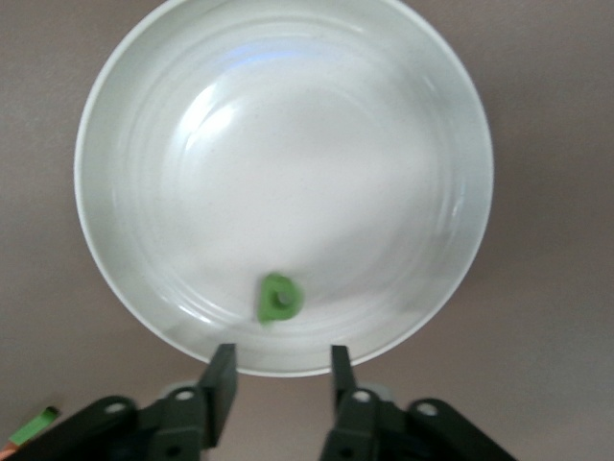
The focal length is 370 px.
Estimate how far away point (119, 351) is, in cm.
23.0
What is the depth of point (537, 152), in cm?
20.3
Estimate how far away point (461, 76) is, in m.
0.163
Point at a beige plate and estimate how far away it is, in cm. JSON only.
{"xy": [145, 87], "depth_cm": 16.8}
